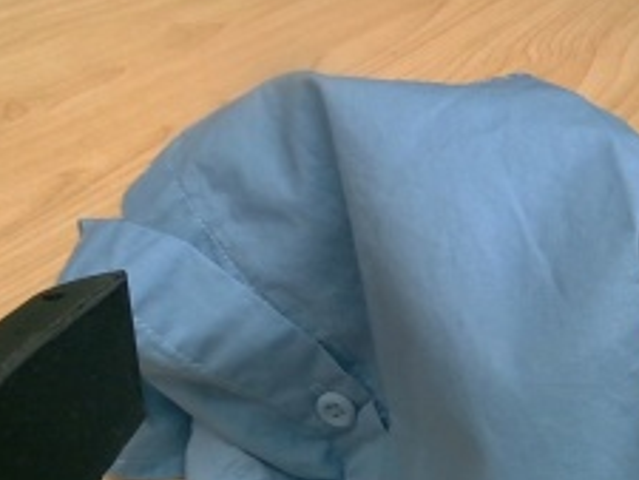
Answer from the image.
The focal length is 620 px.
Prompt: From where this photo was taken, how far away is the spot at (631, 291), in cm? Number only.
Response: 8.7

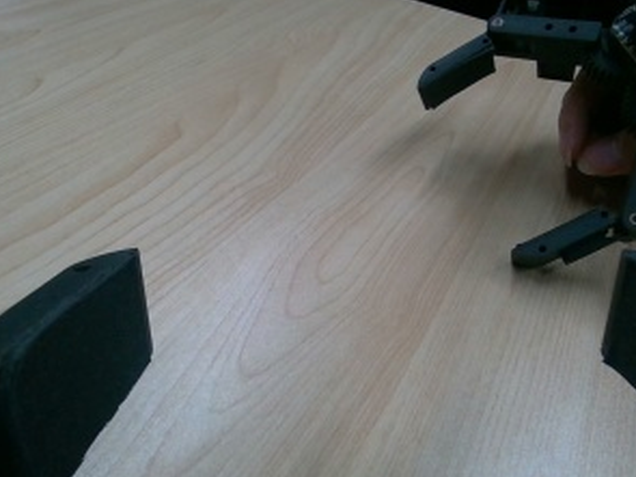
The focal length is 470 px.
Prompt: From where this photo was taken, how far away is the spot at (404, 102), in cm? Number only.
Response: 31.1

